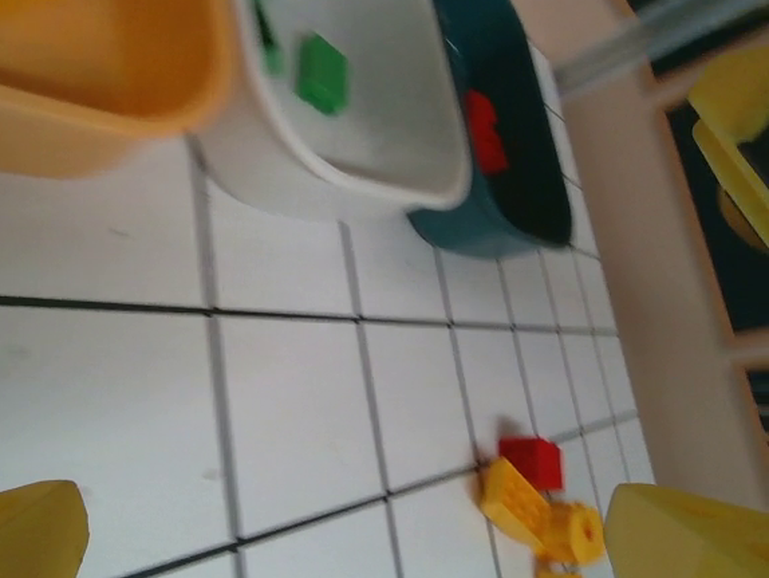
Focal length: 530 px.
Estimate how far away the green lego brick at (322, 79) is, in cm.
31.9
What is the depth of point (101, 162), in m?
0.190
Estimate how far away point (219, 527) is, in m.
0.216
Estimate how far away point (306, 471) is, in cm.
25.5
